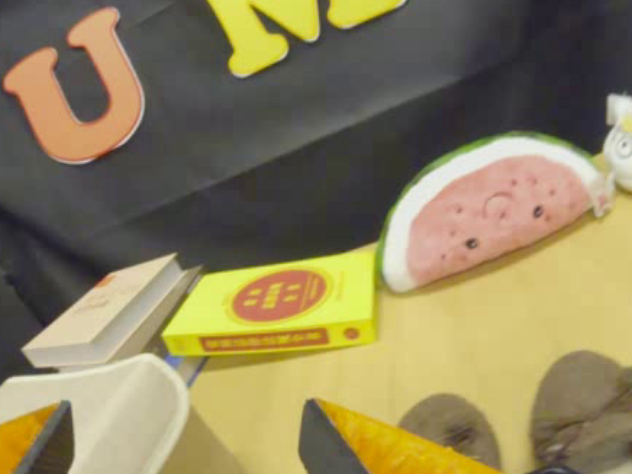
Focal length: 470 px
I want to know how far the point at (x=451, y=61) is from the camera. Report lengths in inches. 30.3in
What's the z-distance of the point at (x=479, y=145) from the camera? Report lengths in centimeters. 57.5cm
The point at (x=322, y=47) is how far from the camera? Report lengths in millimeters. 784mm
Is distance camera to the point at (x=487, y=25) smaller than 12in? Nope
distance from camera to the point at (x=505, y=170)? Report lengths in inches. 21.2in
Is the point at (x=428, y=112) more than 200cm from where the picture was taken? Nope
